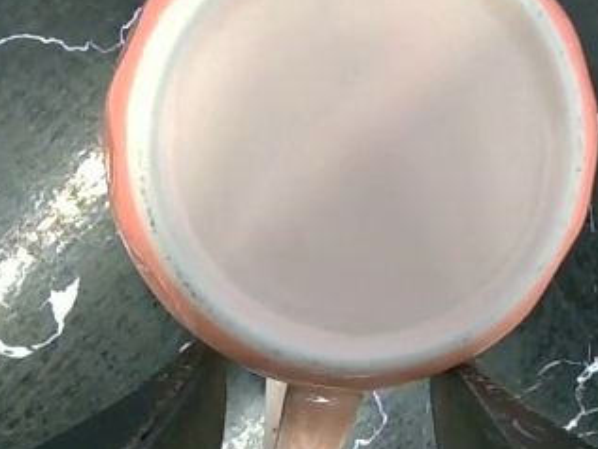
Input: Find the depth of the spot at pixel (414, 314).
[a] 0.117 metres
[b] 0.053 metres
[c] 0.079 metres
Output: [a]
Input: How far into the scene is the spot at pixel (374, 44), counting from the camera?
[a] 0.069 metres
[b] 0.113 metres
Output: [b]
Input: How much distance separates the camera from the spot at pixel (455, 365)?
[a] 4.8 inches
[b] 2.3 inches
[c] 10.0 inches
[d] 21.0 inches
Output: [a]
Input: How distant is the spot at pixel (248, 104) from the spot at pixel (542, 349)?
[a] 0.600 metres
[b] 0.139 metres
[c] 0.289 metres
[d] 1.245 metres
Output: [b]
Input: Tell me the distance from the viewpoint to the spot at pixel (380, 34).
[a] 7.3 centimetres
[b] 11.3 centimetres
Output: [b]
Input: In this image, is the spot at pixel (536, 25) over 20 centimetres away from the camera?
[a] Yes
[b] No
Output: [b]
